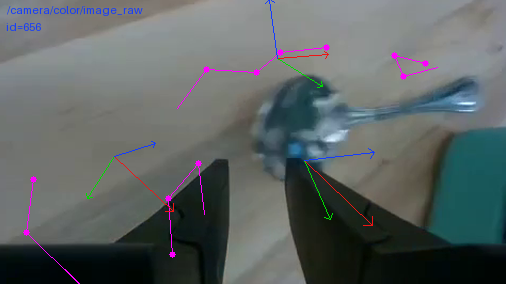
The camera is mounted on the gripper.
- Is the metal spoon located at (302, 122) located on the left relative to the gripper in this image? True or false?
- false
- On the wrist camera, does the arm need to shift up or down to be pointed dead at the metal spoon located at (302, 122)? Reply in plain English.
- Up, in its own frame.
